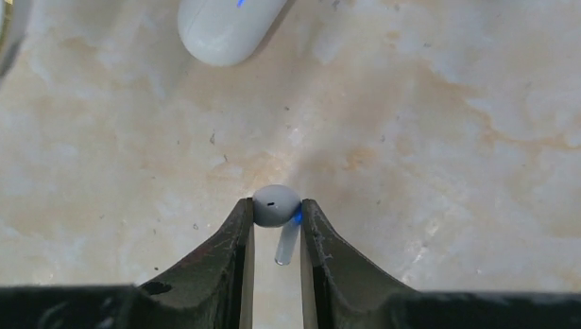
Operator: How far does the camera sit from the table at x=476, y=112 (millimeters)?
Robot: 187
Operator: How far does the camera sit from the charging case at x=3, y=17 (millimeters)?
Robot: 102
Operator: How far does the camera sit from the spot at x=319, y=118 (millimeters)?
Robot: 197
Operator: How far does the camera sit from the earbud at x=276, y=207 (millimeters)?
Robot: 139
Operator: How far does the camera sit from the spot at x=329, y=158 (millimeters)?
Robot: 198
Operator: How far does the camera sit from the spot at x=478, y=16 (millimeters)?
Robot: 182
